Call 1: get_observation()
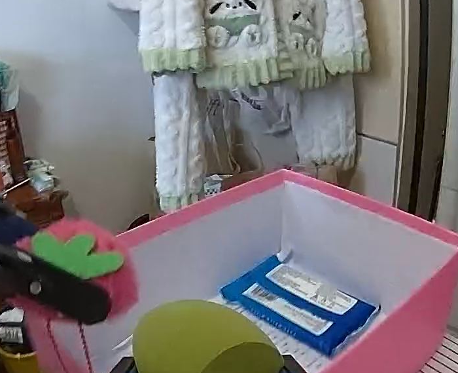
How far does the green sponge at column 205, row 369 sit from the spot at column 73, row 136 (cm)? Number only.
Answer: 151.8
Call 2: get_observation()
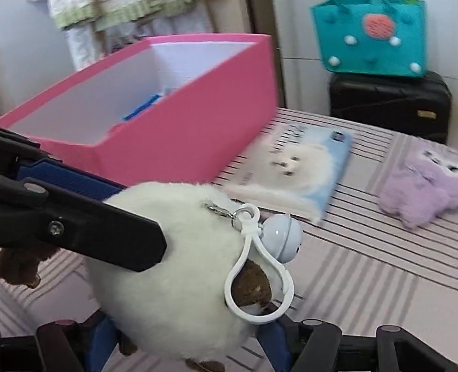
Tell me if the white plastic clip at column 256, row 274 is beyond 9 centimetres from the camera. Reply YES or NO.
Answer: YES
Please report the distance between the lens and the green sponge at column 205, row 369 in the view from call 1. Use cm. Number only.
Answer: 11.8
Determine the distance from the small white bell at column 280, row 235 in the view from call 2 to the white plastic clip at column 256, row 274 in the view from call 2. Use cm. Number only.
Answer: 1.6
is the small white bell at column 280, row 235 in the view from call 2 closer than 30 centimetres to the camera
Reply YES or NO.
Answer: YES
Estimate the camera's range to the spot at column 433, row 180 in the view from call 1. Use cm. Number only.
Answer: 136.8
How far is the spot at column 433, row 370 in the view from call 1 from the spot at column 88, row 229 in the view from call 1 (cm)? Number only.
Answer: 30.7
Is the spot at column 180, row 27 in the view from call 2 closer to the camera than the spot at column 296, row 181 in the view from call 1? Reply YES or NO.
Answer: NO
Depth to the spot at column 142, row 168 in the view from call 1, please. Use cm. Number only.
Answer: 172.5
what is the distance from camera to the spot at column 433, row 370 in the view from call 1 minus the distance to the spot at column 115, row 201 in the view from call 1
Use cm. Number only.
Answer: -132.5
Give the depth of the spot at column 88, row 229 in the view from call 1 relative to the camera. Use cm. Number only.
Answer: 23.6
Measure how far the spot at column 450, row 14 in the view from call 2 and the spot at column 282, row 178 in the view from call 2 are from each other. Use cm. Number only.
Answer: 92.9
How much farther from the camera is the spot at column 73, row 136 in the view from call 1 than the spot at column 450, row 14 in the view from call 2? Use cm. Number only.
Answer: 72.4
